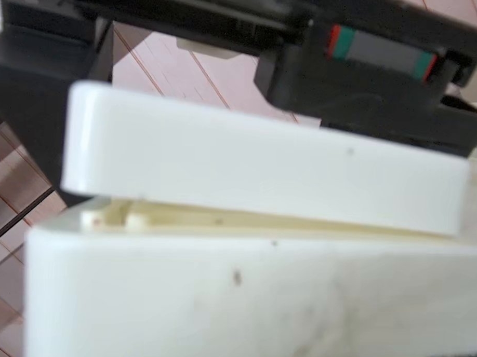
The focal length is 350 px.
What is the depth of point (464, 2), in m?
0.53
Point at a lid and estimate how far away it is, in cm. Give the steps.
Pixel: (264, 155)
Edge pixels: (66, 135), (466, 187)
Size in the image = sqrt((466 - 66)^2 + (187 - 135)^2) = 403 px
Actual size ≈ 6.7 cm
Distance = focal length * actual size / size in the image = 350 * 6.7 / 403 = 5.8 cm
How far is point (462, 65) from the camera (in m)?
0.07
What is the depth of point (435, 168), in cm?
6.2
